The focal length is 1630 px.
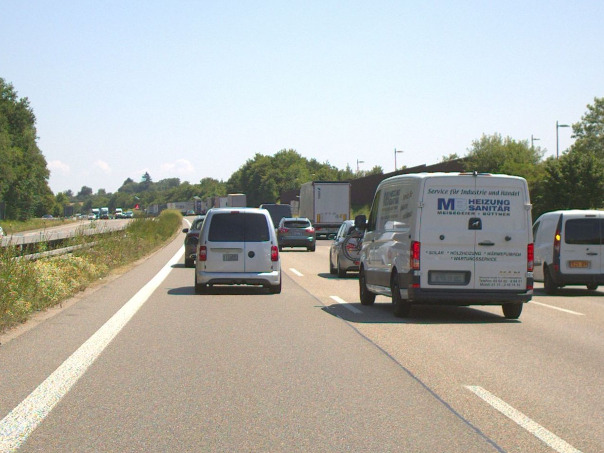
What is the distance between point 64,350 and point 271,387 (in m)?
4.73

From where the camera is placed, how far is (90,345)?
19671mm

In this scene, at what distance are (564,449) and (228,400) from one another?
3.62m

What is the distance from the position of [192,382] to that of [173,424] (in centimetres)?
313

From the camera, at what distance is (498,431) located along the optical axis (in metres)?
12.3

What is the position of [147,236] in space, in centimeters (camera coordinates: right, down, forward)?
(-642, 39, 6757)

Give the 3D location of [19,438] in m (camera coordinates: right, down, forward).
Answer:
(-1.98, 1.48, 11.40)

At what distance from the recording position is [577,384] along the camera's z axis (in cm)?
1590

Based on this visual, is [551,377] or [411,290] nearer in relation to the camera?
[551,377]

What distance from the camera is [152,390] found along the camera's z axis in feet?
48.7

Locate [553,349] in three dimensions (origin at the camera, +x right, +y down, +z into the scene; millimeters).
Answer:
(3046, 1485, 19919)

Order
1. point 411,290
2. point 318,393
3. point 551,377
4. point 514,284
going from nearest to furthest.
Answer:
point 318,393 → point 551,377 → point 514,284 → point 411,290

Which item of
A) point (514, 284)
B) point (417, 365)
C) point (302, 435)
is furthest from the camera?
point (514, 284)

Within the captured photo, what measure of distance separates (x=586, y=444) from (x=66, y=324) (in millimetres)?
13260

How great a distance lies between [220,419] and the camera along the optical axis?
42.2 ft

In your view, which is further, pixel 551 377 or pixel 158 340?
pixel 158 340

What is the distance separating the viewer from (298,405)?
13664 millimetres

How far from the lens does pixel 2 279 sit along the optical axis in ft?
78.6

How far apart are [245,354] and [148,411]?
5.64m

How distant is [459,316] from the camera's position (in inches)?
1050

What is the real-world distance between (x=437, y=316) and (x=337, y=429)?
48.4 ft

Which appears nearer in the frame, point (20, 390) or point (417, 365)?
point (20, 390)

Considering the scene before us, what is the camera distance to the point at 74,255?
1470 inches
